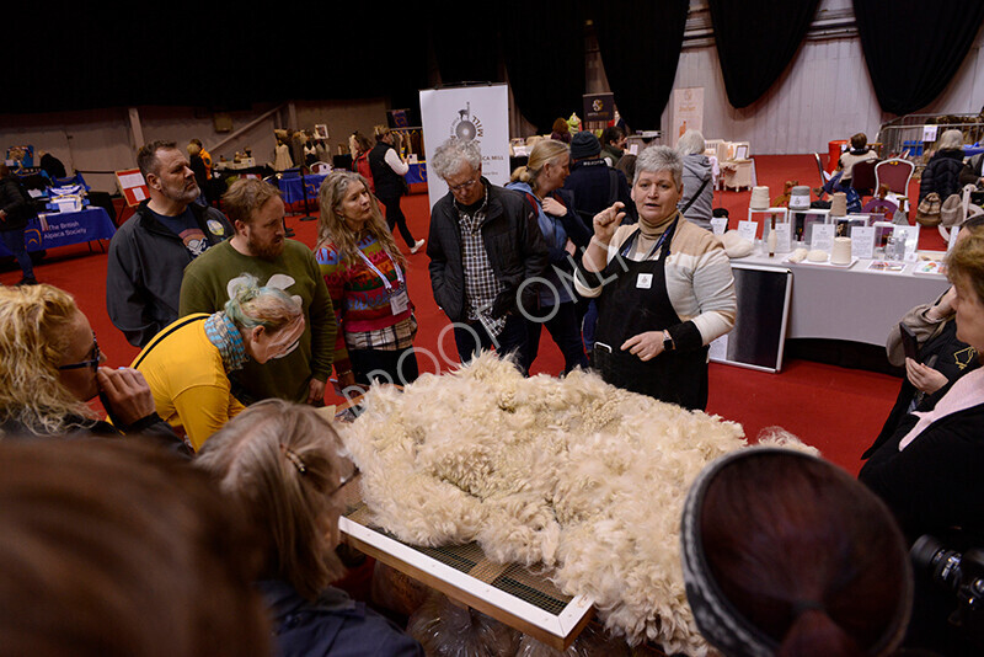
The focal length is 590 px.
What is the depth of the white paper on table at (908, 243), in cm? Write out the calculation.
Endpoints: (904, 225), (904, 261)
Physical span ≈ 23.8 cm
Apparent span = 261 − 225 = 36 px
Distance = focal length × physical span / apparent span = 590 × 23.8 / 36 = 390.1 cm
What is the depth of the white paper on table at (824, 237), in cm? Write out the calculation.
Endpoints: (828, 223), (828, 254)
Physical span ≈ 22.1 cm
Apparent span = 254 − 223 = 31 px
Distance = focal length × physical span / apparent span = 590 × 22.1 / 31 = 420.6 cm
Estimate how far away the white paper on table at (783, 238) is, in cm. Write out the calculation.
Endpoints: (783, 222), (784, 253)
Physical span ≈ 22.7 cm
Apparent span = √((784 − 783)² + (253 − 222)²) = 31 px
Distance = focal length × physical span / apparent span = 590 × 22.7 / 31 = 432.0 cm
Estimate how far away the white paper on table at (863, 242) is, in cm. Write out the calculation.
Endpoints: (863, 226), (863, 258)
Physical span ≈ 22.4 cm
Apparent span = 258 − 226 = 32 px
Distance = focal length × physical span / apparent span = 590 × 22.4 / 32 = 413.0 cm
